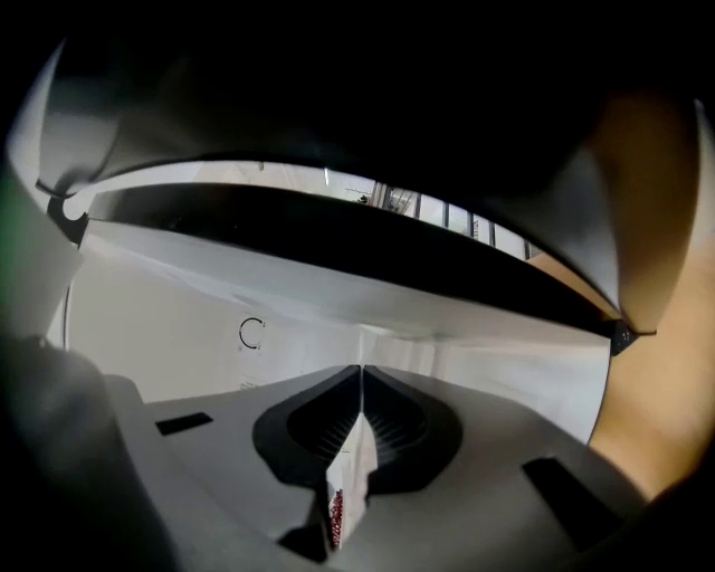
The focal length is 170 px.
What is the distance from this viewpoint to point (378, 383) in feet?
0.29

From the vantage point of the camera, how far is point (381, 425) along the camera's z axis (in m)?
0.08

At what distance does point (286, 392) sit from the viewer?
6.6cm

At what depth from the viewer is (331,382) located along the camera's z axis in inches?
3.21

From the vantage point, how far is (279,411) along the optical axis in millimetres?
52

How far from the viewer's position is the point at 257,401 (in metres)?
0.06

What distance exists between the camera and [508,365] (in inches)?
6.94

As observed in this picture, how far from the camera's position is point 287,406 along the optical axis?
0.06m
